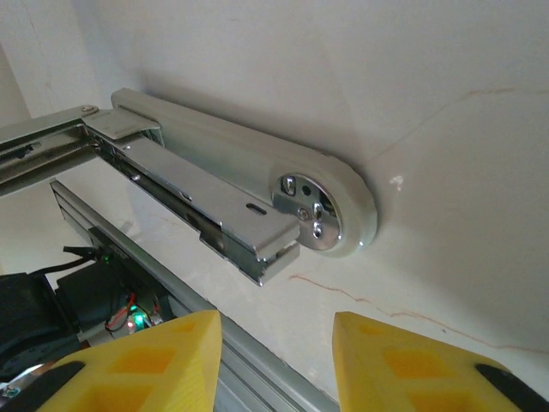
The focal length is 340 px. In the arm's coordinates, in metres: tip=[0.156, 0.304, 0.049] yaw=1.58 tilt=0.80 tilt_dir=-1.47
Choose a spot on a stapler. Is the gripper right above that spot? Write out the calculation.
Stapler: at (232, 193)
Spot straight below the gripper: (356, 264)
Error right in the image ≈ -0.030 m
Error up in the image ≈ 0.027 m
Image right, in the arm's axes = (cos(yaw), sin(yaw)) = (cos(1.58), sin(1.58)) = (-0.009, 1.000)
Image up, in the arm's axes = (-sin(yaw), cos(yaw)) = (-1.000, -0.009)
Move = error right * image right + error up * image up = -0.030 * (-0.009, 1.000) + 0.027 * (-1.000, -0.009) = (-0.027, -0.030) m
New position = tip + move = (0.156, 0.304) + (-0.027, -0.030) = (0.129, 0.274) m
Distance to move = sqrt((-0.027)^2 + (-0.030)^2) = 0.040 m
Lined up (within 0.02 m)? 0.040 >= 0.02, so no
